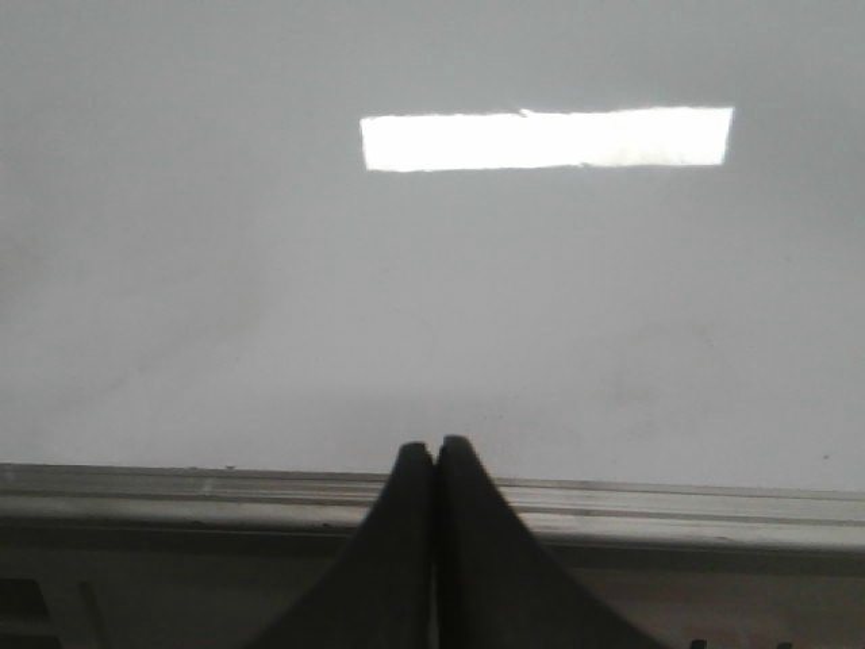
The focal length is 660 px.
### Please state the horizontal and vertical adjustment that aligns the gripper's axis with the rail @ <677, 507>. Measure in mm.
right: 84; down: 74

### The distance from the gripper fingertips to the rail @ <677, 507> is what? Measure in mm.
145

